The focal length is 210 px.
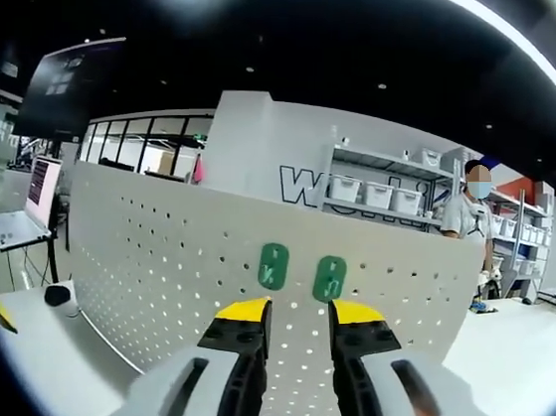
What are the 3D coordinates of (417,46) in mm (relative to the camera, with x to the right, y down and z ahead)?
(1284, -1551, 1209)

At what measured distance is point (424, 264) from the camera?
152mm

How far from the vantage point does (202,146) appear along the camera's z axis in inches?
136.39

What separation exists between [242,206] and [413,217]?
7.207ft

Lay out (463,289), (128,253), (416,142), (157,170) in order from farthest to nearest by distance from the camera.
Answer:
(157,170)
(416,142)
(128,253)
(463,289)

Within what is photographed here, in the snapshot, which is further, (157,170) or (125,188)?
(157,170)

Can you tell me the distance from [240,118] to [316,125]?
1029 millimetres

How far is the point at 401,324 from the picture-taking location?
0.154 m

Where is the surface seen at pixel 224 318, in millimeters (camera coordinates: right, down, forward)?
(-25, 49, 82)

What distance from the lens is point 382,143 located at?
2.343 meters

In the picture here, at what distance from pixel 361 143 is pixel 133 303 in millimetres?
2674

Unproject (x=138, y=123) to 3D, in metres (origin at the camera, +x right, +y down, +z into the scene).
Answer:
(-3.380, -1.959, 3.923)

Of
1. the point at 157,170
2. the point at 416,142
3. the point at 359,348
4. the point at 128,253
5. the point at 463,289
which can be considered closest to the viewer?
the point at 359,348

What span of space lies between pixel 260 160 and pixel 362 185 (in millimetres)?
1288

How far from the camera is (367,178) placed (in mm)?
2335

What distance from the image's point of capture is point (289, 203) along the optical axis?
253.5cm

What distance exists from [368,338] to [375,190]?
2.091 meters

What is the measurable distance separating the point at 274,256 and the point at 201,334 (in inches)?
5.45

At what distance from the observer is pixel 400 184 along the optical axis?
89.76 inches

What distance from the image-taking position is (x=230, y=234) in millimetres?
192

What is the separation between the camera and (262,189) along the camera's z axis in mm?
2586

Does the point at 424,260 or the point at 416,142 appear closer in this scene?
the point at 424,260
